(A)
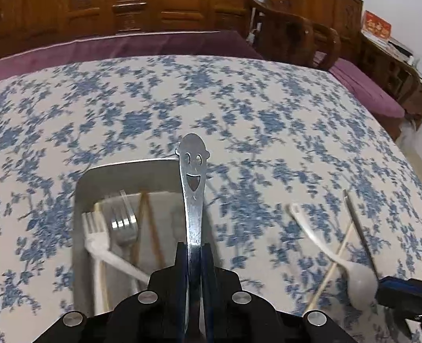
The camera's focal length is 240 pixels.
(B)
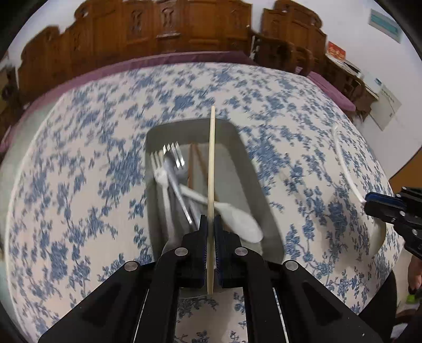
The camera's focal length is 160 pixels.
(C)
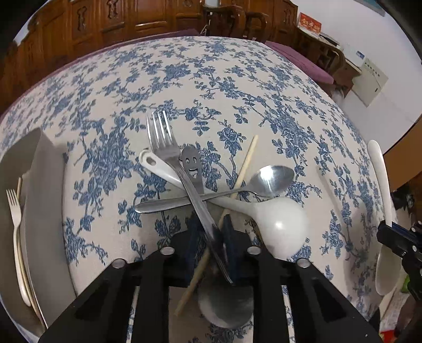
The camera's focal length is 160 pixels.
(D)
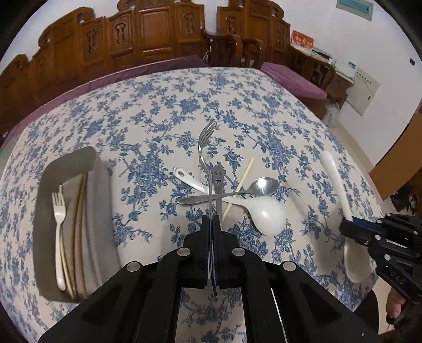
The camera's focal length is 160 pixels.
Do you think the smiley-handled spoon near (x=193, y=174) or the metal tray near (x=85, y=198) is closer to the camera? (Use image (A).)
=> The smiley-handled spoon.
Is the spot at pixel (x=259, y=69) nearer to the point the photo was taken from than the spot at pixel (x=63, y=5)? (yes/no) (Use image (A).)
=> Yes.
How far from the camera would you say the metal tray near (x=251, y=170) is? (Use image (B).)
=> 19.4 centimetres.
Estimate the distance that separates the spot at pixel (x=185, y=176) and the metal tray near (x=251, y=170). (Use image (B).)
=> 9.2 centimetres.
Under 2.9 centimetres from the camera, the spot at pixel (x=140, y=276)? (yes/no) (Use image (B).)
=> No.
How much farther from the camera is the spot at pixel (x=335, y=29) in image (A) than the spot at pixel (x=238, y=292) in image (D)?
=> 102.3 centimetres.
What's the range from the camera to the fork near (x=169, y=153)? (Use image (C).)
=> 15.3 centimetres.
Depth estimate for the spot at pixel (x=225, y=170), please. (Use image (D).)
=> 24.9 centimetres.
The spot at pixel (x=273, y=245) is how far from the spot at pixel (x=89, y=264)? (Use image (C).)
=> 15.9 centimetres.
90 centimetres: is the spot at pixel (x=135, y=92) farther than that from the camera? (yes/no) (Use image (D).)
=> No.
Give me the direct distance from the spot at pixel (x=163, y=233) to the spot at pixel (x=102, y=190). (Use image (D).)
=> 10.0 centimetres.
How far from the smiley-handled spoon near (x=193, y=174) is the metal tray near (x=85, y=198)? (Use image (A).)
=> 14.6 centimetres.
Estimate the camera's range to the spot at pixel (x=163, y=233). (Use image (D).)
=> 18.9 centimetres.
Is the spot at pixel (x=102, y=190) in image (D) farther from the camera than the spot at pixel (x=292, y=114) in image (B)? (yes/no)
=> No.
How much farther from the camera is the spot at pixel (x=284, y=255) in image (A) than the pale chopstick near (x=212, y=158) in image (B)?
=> 10.0 centimetres.
